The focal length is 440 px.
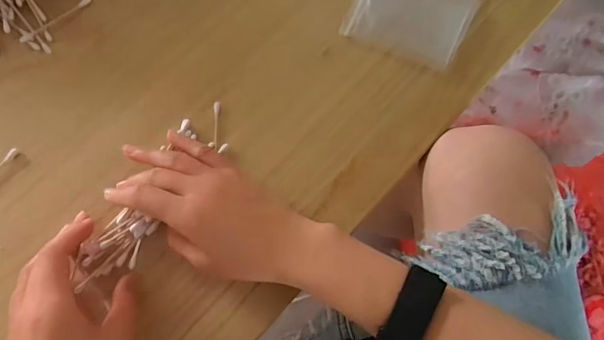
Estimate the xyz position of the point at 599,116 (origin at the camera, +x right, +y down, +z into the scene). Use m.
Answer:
(0.534, -0.096, 0.831)

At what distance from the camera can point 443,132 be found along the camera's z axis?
389 millimetres

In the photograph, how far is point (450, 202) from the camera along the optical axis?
0.350 metres

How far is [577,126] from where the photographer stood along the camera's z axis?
0.831 meters

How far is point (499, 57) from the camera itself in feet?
1.368

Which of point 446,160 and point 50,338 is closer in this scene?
point 50,338

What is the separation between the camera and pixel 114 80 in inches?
15.17

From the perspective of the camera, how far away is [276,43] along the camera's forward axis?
40.2cm

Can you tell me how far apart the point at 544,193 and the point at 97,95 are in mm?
368

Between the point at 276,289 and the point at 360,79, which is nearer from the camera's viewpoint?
the point at 276,289

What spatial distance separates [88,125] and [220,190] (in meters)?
0.151

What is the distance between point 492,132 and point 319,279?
0.583 feet

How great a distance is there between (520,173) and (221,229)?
0.714ft

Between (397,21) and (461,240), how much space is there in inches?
8.16

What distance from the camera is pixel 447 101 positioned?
0.399m

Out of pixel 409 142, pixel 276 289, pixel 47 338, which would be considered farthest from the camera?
pixel 409 142

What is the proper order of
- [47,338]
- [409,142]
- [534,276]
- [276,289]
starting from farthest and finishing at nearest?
[409,142]
[276,289]
[534,276]
[47,338]

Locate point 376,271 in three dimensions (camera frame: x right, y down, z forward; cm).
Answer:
(4.7, 6.6, 28.8)

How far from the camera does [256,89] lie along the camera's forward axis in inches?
15.43

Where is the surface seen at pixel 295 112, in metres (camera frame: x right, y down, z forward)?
(-0.007, -0.051, 0.391)

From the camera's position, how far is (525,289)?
0.313 metres

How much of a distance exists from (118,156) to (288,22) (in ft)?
0.641

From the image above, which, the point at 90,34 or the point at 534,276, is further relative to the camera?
the point at 90,34
